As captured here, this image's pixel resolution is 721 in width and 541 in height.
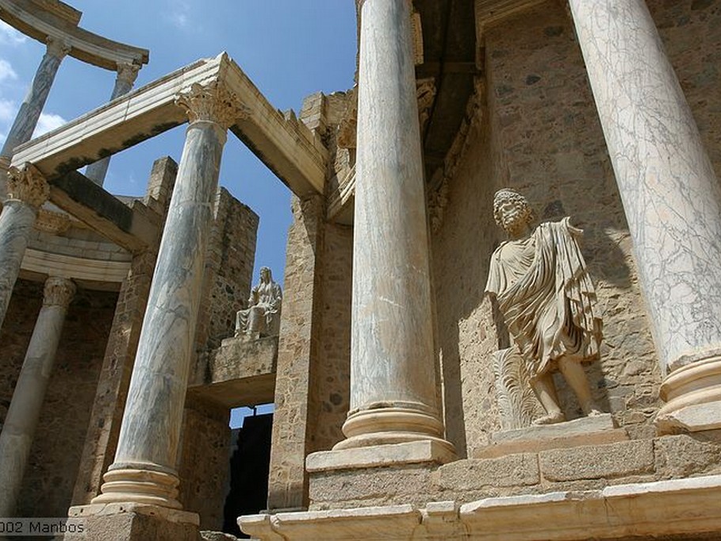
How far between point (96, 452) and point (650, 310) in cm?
1107

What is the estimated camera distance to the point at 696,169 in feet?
13.7

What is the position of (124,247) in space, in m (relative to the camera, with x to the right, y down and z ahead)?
(-5.51, -0.53, 14.31)

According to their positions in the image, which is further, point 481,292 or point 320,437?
point 320,437

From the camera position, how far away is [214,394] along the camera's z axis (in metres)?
13.2

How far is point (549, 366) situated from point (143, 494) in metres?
4.85

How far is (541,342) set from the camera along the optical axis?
458 centimetres

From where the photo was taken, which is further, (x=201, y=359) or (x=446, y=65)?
(x=201, y=359)

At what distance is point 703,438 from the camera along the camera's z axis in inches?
127

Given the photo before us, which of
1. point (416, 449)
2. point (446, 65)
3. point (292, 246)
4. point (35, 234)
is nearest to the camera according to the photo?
point (416, 449)

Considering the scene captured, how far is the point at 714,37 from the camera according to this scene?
7180 millimetres

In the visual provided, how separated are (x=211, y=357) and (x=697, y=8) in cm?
1033

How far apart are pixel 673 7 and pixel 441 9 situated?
310 cm

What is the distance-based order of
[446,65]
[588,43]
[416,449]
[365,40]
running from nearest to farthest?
[416,449], [588,43], [365,40], [446,65]

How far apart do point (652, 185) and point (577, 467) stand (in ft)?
6.57

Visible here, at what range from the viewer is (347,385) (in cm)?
1077

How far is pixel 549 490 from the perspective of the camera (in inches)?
135

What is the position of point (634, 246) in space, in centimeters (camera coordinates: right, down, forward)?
(190, -17, 422)

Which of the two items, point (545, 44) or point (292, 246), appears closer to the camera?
point (545, 44)

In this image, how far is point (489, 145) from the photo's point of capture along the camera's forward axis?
8792 mm

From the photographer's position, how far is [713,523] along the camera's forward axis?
9.67 ft

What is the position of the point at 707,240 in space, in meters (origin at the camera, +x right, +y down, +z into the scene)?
(2.21, -0.19, 3.86)

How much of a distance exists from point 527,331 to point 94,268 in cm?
1295
